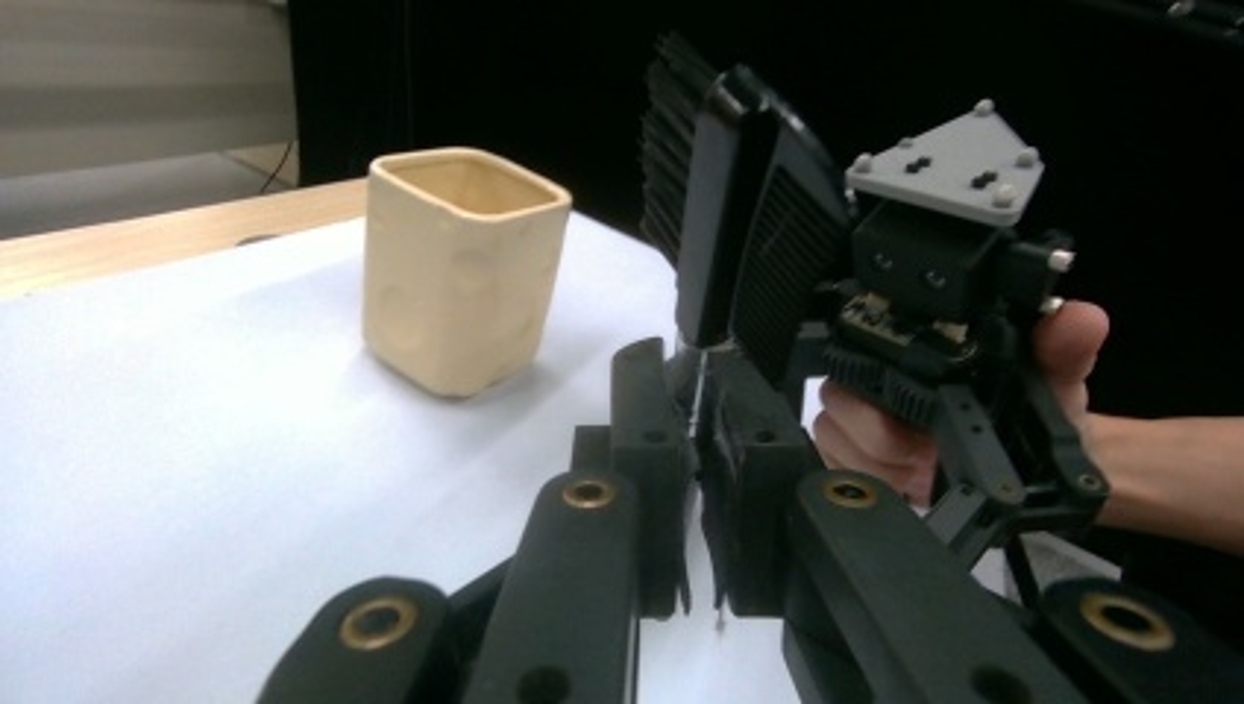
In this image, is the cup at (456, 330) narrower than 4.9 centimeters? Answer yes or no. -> No
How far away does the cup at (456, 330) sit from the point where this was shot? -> 0.312 meters
